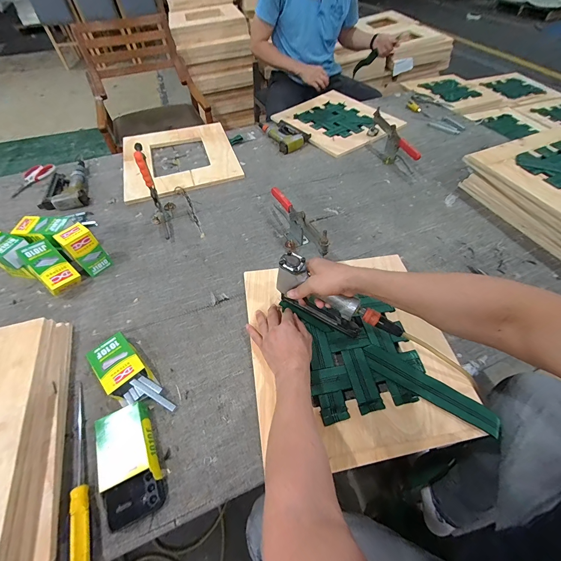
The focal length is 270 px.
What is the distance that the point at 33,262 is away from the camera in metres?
0.630

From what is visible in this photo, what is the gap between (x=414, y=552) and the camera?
1.350 ft

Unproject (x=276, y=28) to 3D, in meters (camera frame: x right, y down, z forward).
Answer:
(-0.017, -1.203, 1.300)

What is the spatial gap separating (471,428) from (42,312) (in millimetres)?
923

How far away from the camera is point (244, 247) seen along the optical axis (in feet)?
2.495

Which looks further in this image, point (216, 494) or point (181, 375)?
point (181, 375)

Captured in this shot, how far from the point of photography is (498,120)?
1496mm

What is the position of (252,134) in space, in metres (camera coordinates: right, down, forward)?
(-0.118, -0.615, 1.143)

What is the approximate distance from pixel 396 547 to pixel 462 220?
2.558 ft

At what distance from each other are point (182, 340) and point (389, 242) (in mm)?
590

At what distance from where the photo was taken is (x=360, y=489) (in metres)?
0.837

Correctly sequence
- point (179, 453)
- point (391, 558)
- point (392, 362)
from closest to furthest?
point (391, 558) < point (179, 453) < point (392, 362)

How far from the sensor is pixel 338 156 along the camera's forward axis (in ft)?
3.430

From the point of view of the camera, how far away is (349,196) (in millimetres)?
885

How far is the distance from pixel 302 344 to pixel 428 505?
2.064ft

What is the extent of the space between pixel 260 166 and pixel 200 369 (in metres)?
0.760

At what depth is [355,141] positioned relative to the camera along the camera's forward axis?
1.087 m

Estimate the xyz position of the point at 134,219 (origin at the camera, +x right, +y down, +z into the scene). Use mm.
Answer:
(-454, -188, 844)

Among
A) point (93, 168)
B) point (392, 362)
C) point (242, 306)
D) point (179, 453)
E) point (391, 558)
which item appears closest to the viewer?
point (391, 558)

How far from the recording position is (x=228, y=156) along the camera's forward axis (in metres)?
1.016

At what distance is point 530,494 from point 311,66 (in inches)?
65.31

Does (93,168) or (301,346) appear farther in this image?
(93,168)
